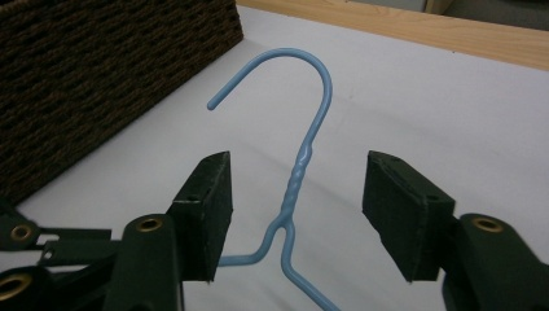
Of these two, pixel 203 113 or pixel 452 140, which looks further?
pixel 203 113

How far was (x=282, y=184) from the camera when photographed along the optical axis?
0.668 feet

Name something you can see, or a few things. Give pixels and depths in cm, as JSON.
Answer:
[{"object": "woven wicker basket", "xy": [97, 66], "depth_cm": 23.9}]

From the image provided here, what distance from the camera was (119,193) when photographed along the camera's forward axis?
22.8cm

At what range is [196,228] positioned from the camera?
71mm

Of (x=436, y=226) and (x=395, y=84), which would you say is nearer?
(x=436, y=226)

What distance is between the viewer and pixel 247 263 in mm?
168

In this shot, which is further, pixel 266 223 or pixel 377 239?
pixel 266 223

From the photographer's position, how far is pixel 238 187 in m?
0.210

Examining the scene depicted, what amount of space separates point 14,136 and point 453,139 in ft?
1.088

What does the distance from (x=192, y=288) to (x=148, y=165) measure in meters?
0.117

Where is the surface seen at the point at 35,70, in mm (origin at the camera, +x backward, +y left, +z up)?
(-211, 180, 65)

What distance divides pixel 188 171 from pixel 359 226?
138mm

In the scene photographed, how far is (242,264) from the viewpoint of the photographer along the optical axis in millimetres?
171

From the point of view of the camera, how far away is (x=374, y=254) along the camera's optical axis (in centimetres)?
16.2

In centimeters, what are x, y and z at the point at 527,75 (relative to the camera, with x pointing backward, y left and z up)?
(-21.7, -19.8, 6.3)

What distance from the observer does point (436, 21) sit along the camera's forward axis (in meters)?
0.315

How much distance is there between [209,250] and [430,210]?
5.7 cm
